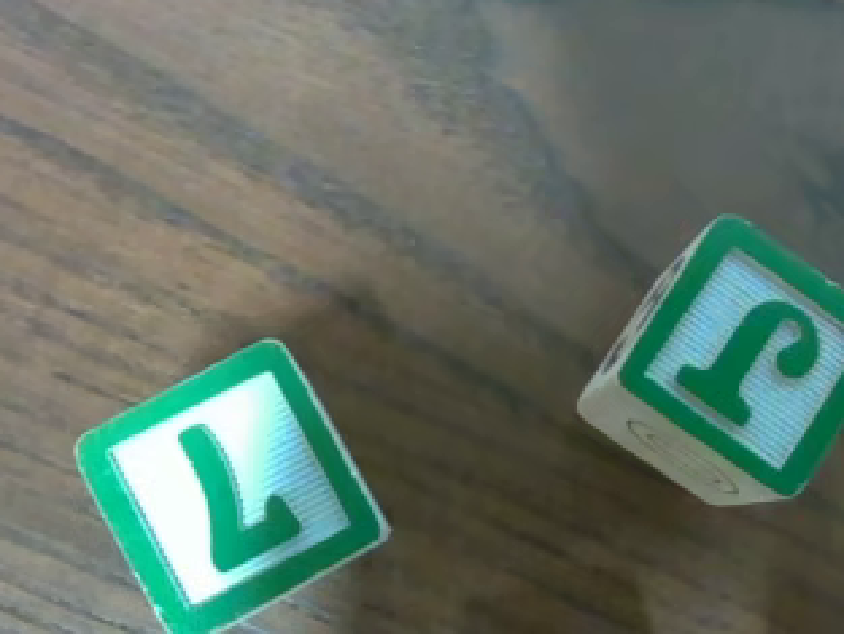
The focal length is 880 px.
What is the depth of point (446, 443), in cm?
14.4
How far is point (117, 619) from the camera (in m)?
0.136
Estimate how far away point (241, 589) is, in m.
0.109
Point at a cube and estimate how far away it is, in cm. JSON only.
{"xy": [726, 387], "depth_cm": 11.9}
